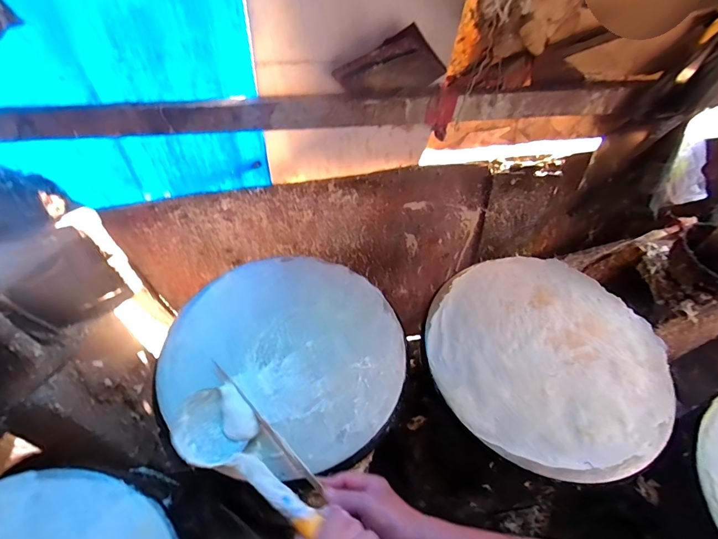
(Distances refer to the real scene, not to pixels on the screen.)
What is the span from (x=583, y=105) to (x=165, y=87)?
734mm

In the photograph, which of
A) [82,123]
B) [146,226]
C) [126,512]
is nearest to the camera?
[126,512]

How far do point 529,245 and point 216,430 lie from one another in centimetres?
88.5

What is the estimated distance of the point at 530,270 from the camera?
0.733 m

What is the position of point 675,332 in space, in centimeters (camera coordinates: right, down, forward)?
(66.3, 13.2, 82.0)

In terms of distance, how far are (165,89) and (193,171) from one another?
16.6cm

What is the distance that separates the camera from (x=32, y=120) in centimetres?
59.2

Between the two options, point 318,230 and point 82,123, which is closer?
point 82,123

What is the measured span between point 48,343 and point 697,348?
1.302 meters

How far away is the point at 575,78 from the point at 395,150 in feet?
1.114

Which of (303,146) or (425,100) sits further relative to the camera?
(303,146)

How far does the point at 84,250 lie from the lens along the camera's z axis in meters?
0.609

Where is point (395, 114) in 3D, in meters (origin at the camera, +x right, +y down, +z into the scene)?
(0.062, -0.263, 0.663)

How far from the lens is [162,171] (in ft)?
2.526

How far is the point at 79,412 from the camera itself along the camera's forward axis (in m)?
0.676

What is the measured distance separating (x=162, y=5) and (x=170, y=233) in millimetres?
449

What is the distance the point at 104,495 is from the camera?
469mm

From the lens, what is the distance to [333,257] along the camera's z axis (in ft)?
3.295

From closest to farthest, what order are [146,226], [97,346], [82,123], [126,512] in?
[126,512]
[82,123]
[97,346]
[146,226]

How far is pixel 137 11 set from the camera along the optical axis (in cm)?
55.2

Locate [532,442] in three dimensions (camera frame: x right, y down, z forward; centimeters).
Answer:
(24.1, 24.0, 54.2)

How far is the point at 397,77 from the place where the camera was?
24.09 inches

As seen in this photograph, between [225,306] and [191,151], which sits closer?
[225,306]
